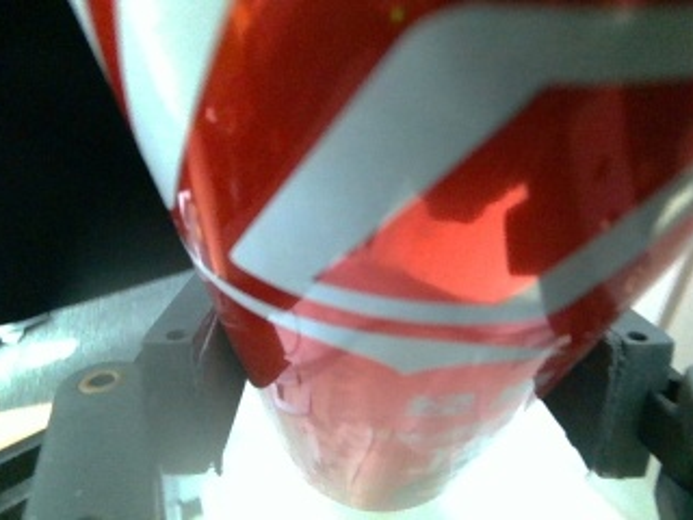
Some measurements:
What is the depth value of pixel (92, 157)? A rough figure will do.
1.2 meters

is the can seen at (401, 269) further away than 0.021 meters from cam
Return a boolean.
true

distance camera pixel (1, 178)
A rough figure will do.
1.2 meters

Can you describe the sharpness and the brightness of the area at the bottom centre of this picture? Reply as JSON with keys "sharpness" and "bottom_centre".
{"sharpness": "somewhat blurry", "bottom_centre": "very bright, washed out"}

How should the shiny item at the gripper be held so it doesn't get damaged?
Gently, without squeezing hard

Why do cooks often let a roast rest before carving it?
So it keeps its juices

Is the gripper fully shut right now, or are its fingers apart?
Open, fingers apart

Depth estimate for pixel (120, 302), please. A rough figure will do.
1.5 meters

